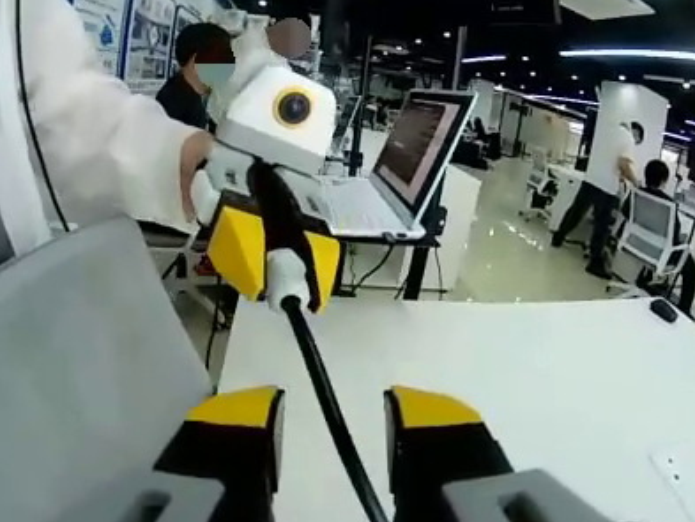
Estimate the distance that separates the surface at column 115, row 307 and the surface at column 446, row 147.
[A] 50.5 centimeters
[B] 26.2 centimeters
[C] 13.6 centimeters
A

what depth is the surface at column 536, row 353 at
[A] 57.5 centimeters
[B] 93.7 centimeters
A

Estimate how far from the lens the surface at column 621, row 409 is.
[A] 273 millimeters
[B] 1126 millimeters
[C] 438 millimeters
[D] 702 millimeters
C

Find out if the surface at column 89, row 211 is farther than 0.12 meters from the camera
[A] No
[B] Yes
B

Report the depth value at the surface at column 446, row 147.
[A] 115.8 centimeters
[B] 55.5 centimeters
B

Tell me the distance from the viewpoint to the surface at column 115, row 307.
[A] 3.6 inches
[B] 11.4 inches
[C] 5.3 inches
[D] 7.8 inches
B

